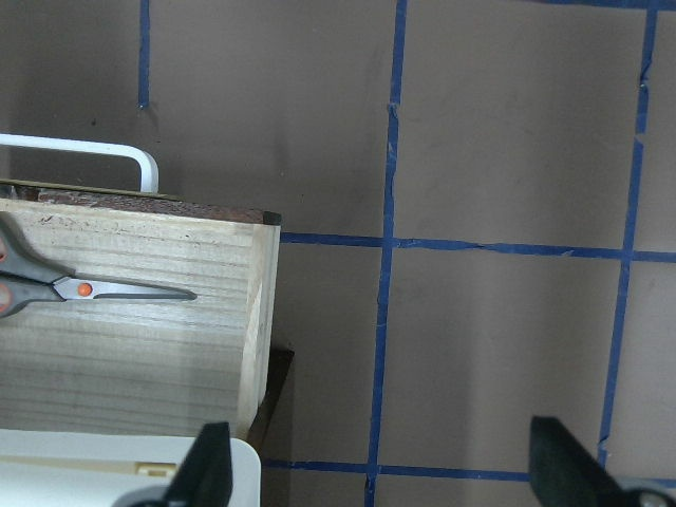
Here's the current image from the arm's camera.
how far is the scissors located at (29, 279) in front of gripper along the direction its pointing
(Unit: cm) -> 21.1cm.
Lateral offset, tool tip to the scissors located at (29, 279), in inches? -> 9.7in to the left.
